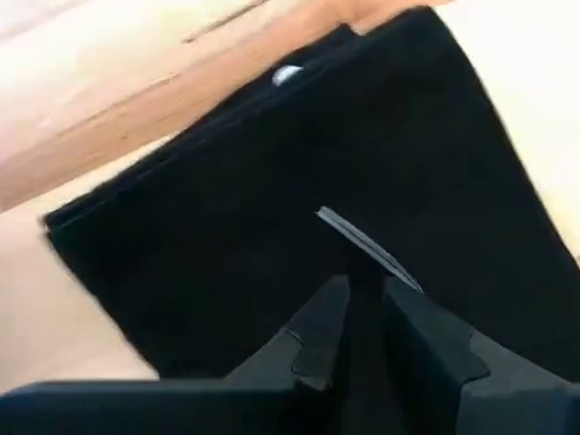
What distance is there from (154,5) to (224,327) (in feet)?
0.342

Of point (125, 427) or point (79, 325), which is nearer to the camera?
point (125, 427)

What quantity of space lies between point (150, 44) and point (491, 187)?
0.118 m

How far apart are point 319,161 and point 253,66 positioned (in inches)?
1.45

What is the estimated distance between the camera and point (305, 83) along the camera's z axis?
0.422 ft

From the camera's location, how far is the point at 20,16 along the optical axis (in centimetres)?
13.7

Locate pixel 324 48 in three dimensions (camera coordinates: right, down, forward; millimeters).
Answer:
(11, -53, 132)

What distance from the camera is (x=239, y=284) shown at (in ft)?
0.451

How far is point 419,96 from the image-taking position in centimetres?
12.8

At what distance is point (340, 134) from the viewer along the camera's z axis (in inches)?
5.13

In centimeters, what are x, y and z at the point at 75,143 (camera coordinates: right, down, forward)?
(-6.7, -2.3, 13.8)

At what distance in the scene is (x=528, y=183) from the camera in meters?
0.130

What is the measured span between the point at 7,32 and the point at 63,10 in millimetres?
19

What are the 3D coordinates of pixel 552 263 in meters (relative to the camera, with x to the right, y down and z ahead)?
(0.088, 0.016, 0.132)

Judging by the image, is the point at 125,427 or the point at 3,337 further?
the point at 3,337

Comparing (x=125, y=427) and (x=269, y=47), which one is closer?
(x=125, y=427)

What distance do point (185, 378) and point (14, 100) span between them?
0.105 m

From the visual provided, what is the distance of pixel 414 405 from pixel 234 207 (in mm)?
81

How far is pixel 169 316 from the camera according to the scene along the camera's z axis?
140mm

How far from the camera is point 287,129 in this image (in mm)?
131

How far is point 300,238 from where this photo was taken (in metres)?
0.134
